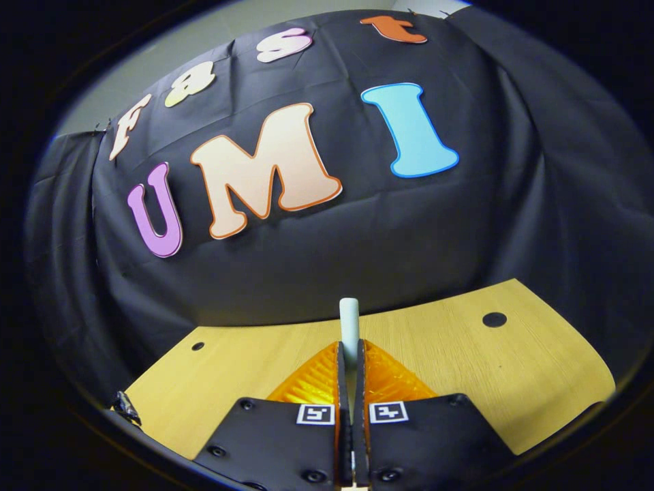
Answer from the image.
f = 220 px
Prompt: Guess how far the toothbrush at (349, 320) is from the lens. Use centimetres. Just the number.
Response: 14.2

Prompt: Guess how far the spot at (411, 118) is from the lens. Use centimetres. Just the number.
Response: 41.1

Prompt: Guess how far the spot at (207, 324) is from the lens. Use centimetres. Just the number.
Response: 64.0

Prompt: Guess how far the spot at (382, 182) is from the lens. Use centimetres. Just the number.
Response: 46.2

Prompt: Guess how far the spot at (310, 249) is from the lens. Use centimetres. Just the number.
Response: 52.4

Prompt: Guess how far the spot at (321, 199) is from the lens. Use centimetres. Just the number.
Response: 49.0

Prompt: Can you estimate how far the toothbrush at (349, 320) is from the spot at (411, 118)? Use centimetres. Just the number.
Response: 51.8

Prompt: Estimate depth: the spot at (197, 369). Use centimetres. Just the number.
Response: 42.0

